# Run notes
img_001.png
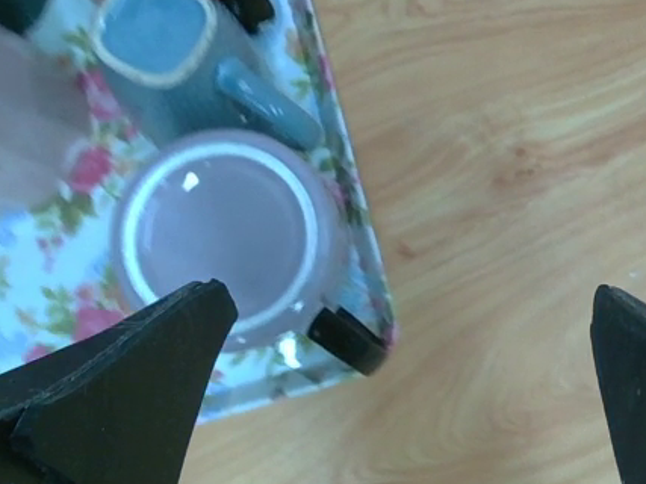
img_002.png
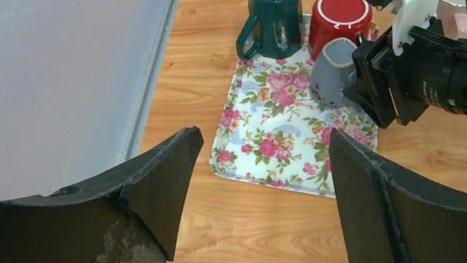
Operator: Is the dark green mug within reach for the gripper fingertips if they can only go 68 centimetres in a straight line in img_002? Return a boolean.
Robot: True
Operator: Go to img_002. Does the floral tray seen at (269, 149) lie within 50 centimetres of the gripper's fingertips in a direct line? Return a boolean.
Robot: True
